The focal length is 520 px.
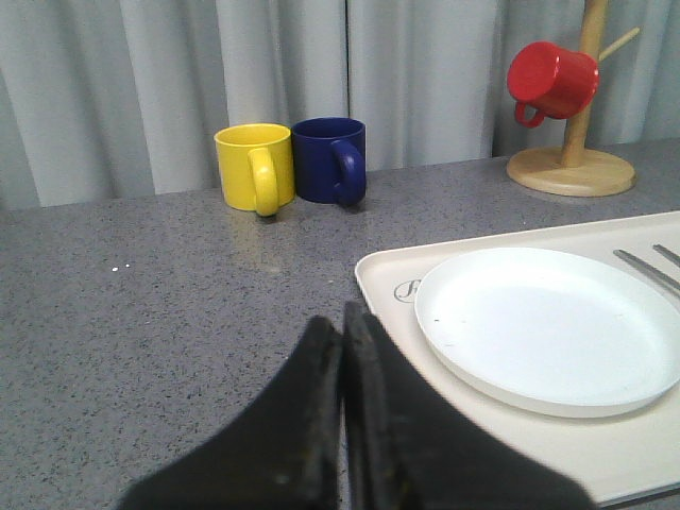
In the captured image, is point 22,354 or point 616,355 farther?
point 22,354

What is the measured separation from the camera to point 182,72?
62.2 centimetres

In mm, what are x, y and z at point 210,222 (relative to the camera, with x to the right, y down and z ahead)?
(-147, -10, 590)

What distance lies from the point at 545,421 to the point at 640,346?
4.17 inches

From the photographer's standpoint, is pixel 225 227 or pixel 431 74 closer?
pixel 225 227

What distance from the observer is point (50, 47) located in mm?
581

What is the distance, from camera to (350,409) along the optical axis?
106 millimetres

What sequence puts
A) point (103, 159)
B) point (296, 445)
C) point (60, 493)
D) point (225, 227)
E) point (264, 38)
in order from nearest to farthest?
point (296, 445) < point (60, 493) < point (225, 227) < point (264, 38) < point (103, 159)

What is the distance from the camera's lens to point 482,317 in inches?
16.07

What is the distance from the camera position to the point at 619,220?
0.523 m

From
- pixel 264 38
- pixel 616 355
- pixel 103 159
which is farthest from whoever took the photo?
pixel 103 159

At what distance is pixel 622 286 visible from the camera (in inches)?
16.20

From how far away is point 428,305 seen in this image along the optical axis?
0.415m

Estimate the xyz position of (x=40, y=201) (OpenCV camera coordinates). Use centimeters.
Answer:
(-37.1, -3.7, 65.0)

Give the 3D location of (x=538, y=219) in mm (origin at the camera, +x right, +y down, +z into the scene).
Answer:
(210, -13, 558)

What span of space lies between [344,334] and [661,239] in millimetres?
496

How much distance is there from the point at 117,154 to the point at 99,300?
0.273 meters

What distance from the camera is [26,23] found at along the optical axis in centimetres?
56.2

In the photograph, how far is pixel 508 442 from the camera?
304mm

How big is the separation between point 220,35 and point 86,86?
0.171 metres

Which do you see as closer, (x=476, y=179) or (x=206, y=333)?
(x=206, y=333)

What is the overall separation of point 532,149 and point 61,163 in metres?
0.612

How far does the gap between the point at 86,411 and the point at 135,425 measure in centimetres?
3.9
